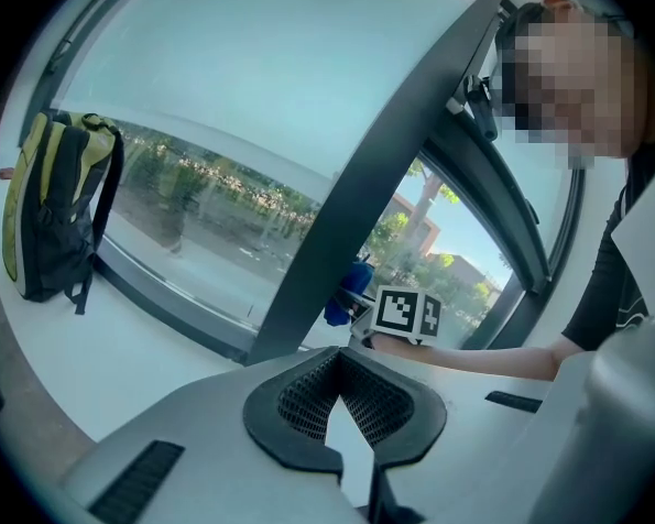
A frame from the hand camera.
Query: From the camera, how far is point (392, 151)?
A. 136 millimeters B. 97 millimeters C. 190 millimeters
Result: C.
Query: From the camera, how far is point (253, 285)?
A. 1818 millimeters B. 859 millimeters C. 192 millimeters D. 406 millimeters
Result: D.
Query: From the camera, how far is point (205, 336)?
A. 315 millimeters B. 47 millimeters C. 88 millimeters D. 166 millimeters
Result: A.
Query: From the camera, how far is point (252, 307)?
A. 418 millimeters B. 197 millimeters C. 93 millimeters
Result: A.
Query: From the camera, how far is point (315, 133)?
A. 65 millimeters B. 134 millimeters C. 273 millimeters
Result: C.
